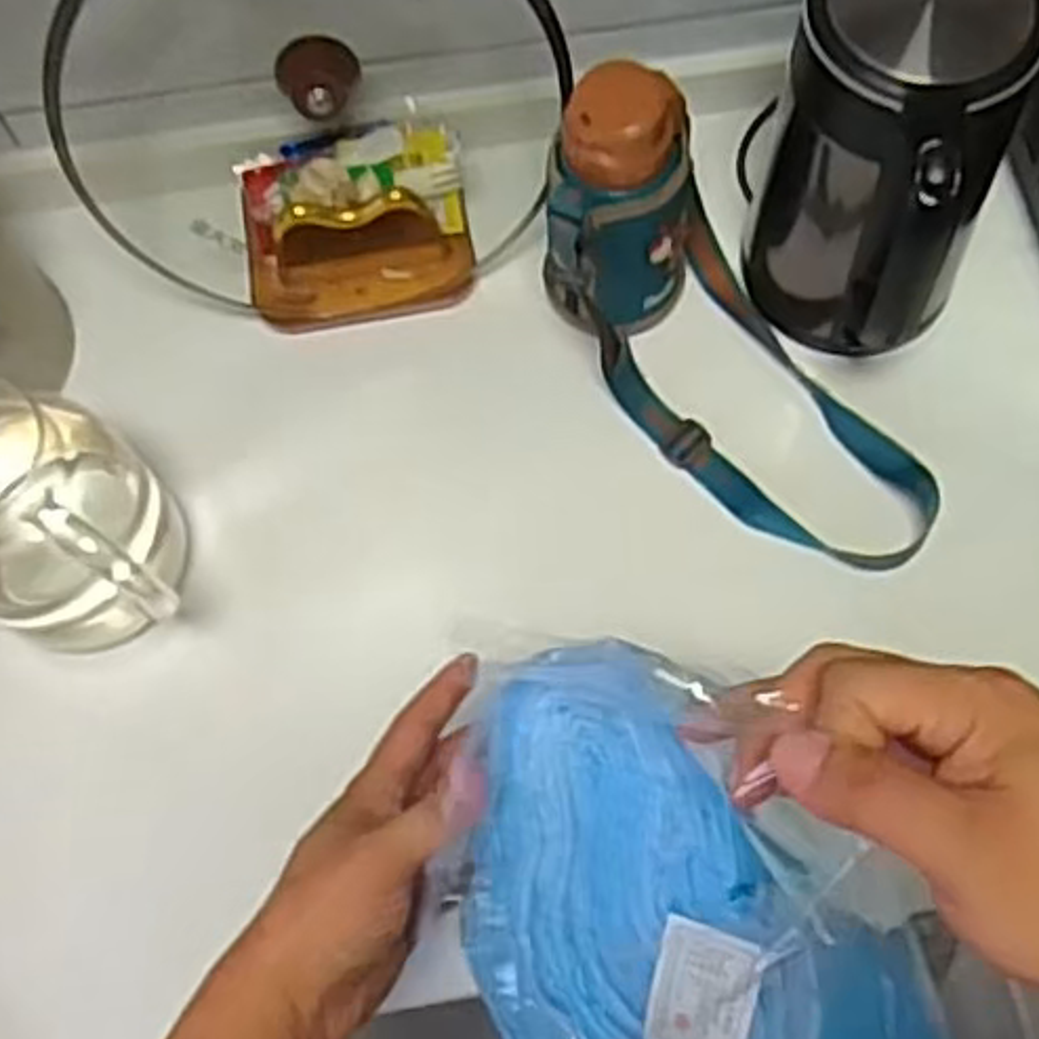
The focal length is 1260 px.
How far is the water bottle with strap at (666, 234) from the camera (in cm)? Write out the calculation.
Edge pixels: (573, 90), (888, 571)
Physical size ~ 34.7 cm
Size in the image = sqrt((888 - 573)**2 + (571 - 90)**2) = 575 px
Depth = focal length * physical size / size in the image = 1260 * 34.7 / 575 = 76.0 cm
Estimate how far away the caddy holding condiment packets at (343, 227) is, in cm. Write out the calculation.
Edge pixels: (245, 246), (467, 208)
Physical size ~ 15.5 cm
Size in the image = sqrt((467 - 245)**2 + (246 - 208)**2) = 225 px
Depth = focal length * physical size / size in the image = 1260 * 15.5 / 225 = 86.8 cm
